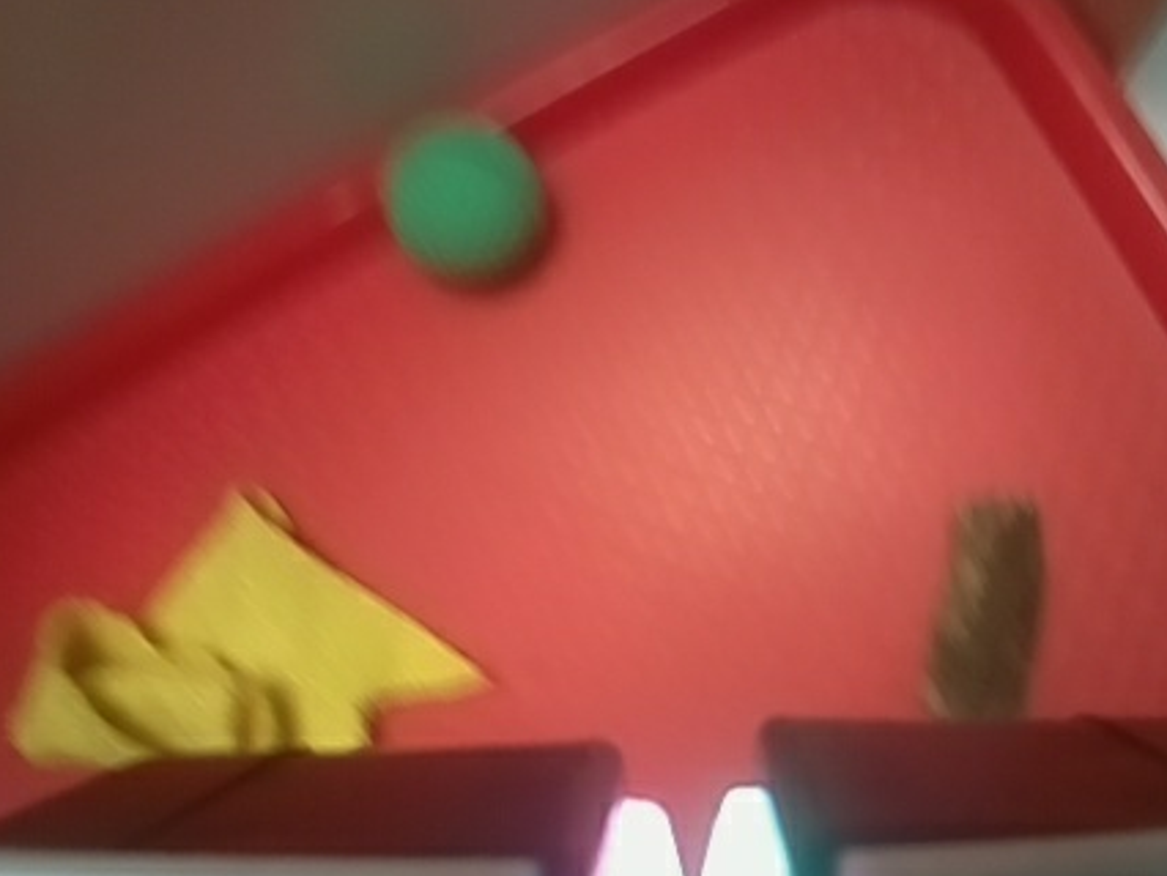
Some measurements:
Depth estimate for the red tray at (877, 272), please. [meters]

0.229 meters

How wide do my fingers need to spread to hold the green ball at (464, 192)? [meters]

0.038 meters

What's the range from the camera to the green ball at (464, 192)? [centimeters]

21.2 centimeters

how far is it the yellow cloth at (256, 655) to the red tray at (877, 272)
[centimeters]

18.6 centimeters

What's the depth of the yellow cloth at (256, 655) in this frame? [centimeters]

22.7 centimeters

